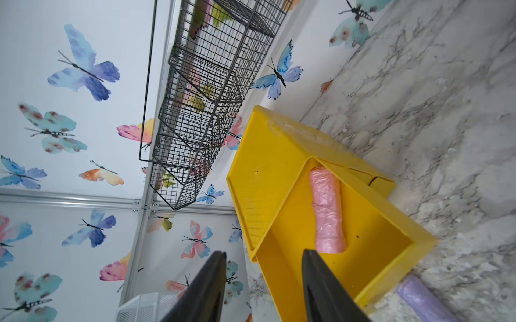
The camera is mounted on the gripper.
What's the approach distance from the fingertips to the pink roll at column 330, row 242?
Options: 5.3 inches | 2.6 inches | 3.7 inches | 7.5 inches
3.7 inches
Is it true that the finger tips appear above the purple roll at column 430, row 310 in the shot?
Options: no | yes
yes
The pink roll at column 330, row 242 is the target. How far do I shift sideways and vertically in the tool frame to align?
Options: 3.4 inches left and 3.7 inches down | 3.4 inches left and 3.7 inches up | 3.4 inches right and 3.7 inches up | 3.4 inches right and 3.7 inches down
3.4 inches right and 3.7 inches down
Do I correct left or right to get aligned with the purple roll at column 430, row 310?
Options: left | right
right
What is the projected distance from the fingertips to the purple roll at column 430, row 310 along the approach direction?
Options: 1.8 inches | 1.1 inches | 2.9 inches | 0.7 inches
2.9 inches
